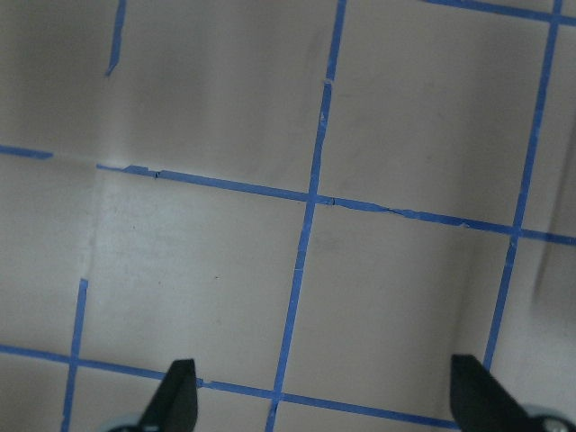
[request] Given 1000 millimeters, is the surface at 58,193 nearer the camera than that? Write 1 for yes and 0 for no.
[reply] 1
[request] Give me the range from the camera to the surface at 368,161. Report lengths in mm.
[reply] About 474 millimeters
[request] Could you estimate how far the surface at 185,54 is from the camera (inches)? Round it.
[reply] About 18 inches
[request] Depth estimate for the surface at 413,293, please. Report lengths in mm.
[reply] About 486 millimeters
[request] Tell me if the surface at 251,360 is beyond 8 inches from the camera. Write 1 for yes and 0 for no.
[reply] 1
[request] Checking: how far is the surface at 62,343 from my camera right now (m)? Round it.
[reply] About 0.50 meters
